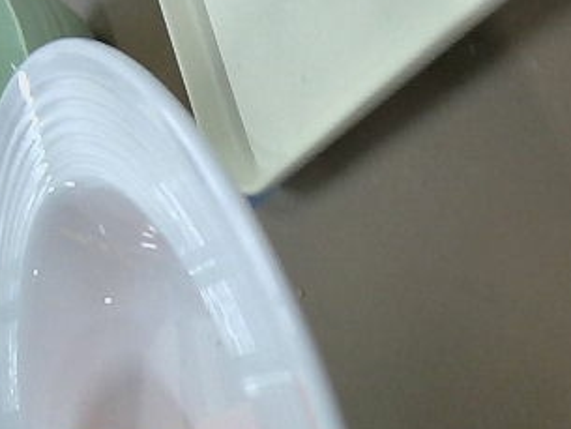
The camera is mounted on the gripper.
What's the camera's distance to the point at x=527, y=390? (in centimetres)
Looks like 25.1 cm.
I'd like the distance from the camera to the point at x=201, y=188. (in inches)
Estimated at 5.3 in.
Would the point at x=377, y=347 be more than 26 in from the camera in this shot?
No
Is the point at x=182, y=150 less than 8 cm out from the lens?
No
